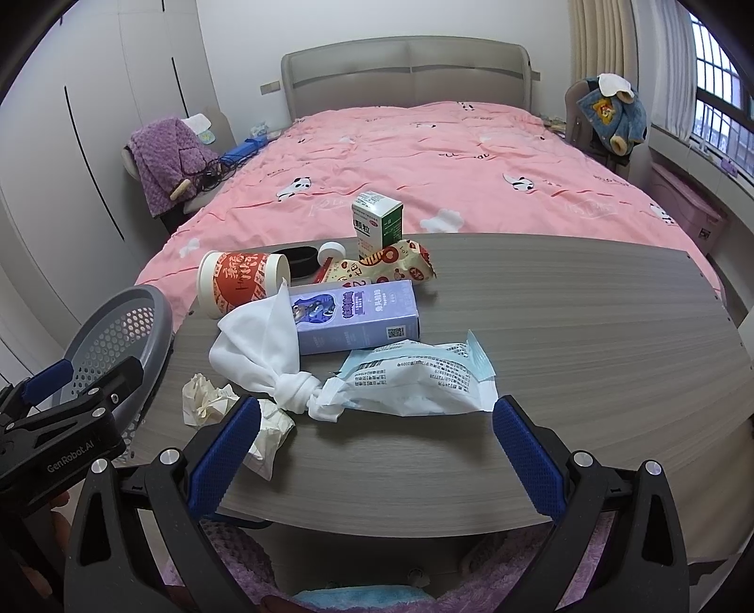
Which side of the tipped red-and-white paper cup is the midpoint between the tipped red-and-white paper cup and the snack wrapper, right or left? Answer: right
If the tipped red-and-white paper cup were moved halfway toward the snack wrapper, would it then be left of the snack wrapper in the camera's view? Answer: yes
